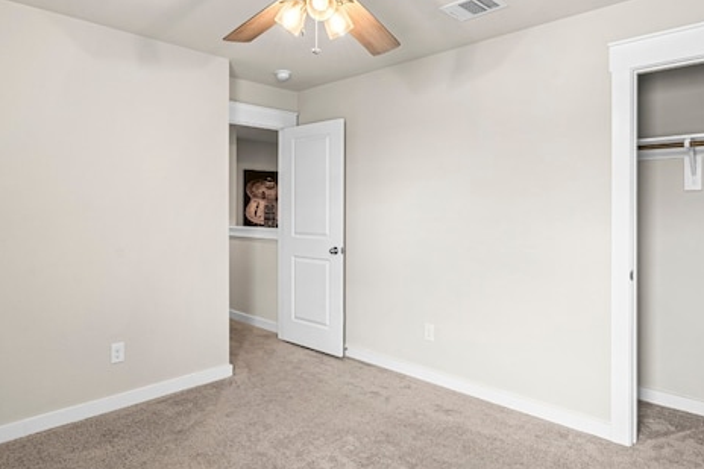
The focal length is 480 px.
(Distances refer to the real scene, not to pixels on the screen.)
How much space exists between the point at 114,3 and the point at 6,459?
2.45 metres

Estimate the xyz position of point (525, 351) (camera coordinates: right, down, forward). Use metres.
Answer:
(1.09, 0.73, 3.09)

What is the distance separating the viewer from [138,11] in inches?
106

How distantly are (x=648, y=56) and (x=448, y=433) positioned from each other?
2.31 meters

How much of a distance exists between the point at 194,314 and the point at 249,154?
3874mm

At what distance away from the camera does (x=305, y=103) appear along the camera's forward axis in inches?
177

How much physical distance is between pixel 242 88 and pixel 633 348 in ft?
11.4

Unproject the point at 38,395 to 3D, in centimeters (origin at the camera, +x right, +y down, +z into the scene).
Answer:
(-179, 91, 279)

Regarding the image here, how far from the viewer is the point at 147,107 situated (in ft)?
10.4

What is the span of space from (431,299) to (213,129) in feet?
6.71

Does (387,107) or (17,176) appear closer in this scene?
(17,176)

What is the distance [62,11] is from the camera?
2707 millimetres

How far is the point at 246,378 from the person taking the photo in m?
3.63

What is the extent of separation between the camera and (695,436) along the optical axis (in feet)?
9.10

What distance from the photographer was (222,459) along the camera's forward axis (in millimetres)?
2490

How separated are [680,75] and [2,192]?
4108 mm

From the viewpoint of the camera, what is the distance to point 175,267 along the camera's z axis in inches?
133

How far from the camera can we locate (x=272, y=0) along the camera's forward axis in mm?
2530

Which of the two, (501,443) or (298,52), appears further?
(298,52)

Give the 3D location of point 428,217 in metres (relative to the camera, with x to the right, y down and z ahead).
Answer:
(0.56, -0.13, 3.56)
